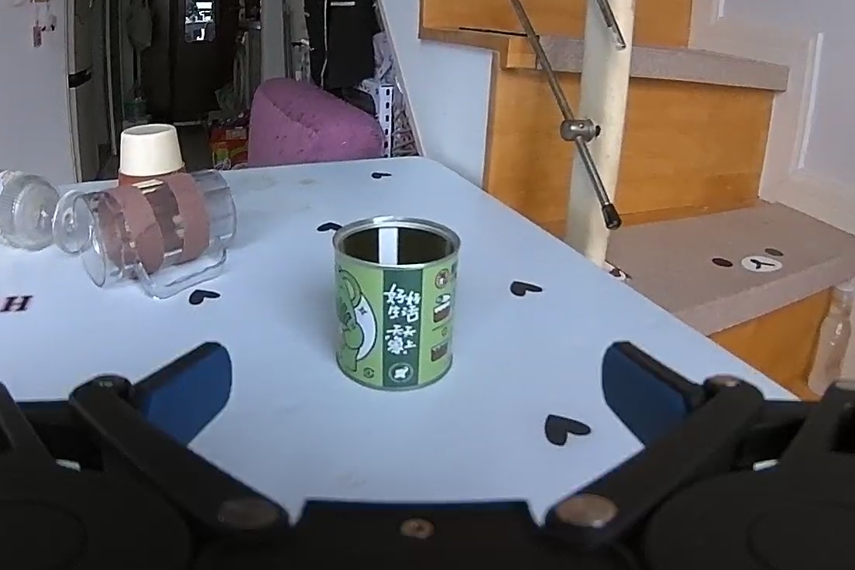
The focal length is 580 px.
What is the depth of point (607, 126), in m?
0.545
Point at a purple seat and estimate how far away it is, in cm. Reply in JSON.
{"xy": [299, 123], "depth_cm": 107.8}
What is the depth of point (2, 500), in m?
0.046
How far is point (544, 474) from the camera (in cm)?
26.2
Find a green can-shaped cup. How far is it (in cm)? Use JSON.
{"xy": [376, 301], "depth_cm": 30.9}
